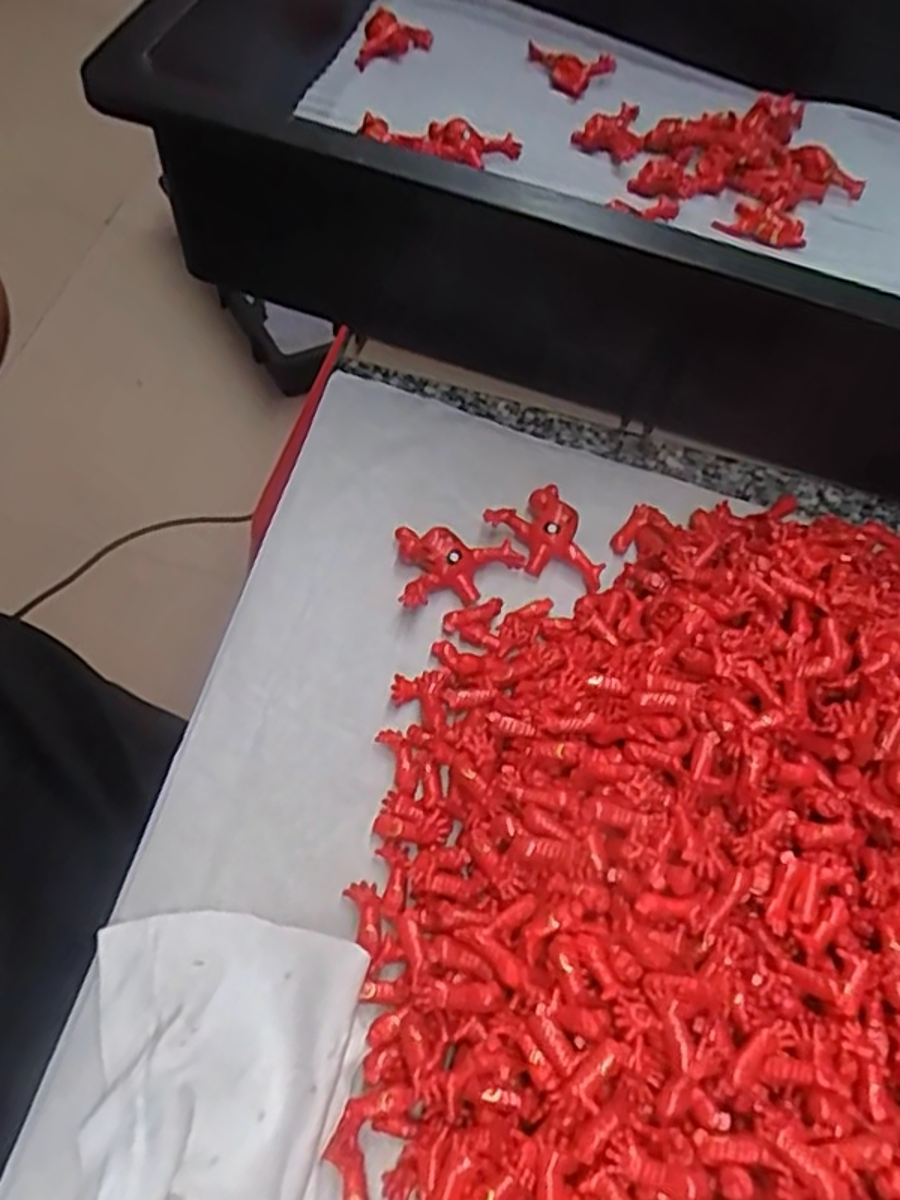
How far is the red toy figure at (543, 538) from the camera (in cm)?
32.9
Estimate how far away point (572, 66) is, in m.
0.476
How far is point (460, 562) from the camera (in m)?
0.314
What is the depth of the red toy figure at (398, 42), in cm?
47.6
